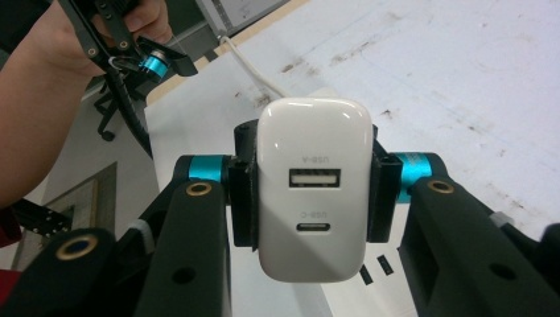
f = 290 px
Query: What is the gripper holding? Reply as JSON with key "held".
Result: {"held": "white USB charger"}
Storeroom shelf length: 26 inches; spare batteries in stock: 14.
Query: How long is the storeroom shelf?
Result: The storeroom shelf is 26 inches long.
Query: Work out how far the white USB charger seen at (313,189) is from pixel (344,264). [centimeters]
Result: 2.1cm
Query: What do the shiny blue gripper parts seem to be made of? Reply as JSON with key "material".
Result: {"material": "metal"}
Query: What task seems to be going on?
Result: Picking up a charger
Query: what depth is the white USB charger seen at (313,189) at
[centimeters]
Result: 6.7cm
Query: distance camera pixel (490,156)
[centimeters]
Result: 22.6cm
